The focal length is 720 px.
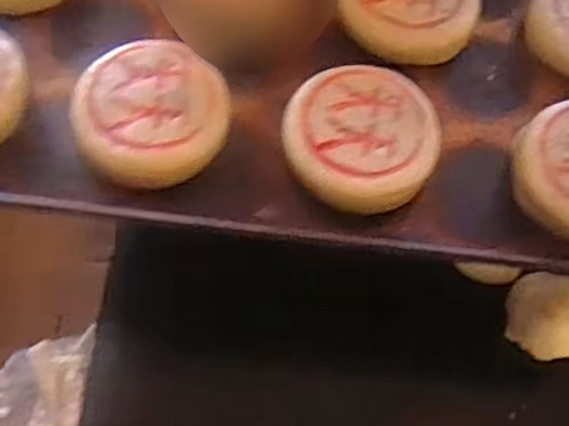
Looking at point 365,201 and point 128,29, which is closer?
point 365,201

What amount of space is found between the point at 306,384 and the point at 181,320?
178mm

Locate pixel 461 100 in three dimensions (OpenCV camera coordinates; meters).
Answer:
(0.127, -0.081, 0.510)

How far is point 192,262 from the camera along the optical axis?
36.03 inches

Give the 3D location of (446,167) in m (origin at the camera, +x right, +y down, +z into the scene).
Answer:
(0.109, -0.031, 0.482)

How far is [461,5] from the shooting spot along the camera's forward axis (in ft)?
1.669

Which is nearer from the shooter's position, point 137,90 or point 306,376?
point 137,90

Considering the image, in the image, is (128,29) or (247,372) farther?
(247,372)

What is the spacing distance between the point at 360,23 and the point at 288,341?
1.743 ft

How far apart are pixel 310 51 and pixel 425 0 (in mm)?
92

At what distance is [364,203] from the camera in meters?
0.450

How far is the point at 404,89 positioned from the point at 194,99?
0.455ft

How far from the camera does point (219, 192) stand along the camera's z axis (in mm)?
466

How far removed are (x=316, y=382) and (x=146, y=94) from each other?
566mm

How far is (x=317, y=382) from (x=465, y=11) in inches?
22.10

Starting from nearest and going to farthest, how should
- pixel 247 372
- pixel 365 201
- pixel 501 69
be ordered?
pixel 365 201 < pixel 501 69 < pixel 247 372

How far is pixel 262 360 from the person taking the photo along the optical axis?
0.935 meters

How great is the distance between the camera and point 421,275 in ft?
2.972

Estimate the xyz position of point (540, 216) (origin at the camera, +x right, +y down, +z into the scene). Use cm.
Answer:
(15.9, 0.1, 44.7)

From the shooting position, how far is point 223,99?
0.472 metres

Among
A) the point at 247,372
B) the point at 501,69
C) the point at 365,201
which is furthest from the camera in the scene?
the point at 247,372

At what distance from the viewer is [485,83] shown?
1.691ft

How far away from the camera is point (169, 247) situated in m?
0.902
